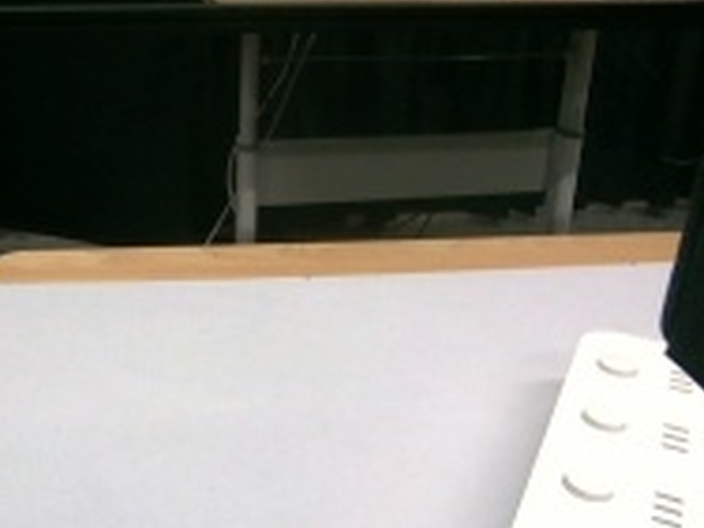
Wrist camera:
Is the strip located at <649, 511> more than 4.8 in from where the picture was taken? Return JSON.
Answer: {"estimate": true}
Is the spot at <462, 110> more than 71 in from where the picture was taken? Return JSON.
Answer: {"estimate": true}
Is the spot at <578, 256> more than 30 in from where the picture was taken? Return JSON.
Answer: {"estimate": false}
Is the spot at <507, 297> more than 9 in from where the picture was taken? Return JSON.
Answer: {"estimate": true}
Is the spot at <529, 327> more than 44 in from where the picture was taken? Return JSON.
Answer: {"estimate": false}
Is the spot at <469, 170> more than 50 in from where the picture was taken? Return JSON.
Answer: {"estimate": true}
